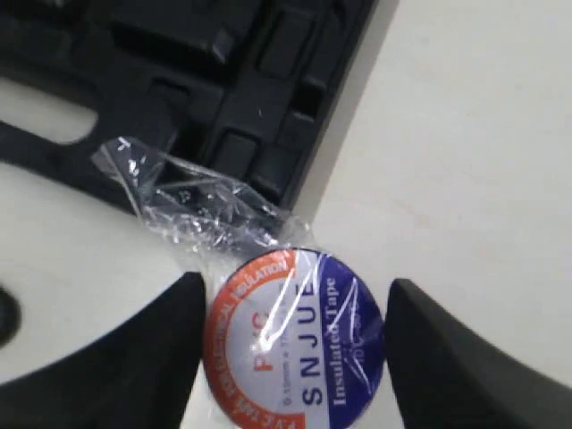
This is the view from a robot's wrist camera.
closest to lens, the open black toolbox near (x=223, y=71) or the spot at pixel (x=512, y=16):
the open black toolbox near (x=223, y=71)
the spot at pixel (x=414, y=265) camera distance:
197 millimetres
d(the spot at pixel (x=519, y=105), the open black toolbox near (x=223, y=71)):
147 millimetres
farthest of the spot at pixel (x=440, y=38) and the spot at pixel (x=456, y=359):
the spot at pixel (x=440, y=38)
the spot at pixel (x=76, y=400) distance to camera:
65 millimetres
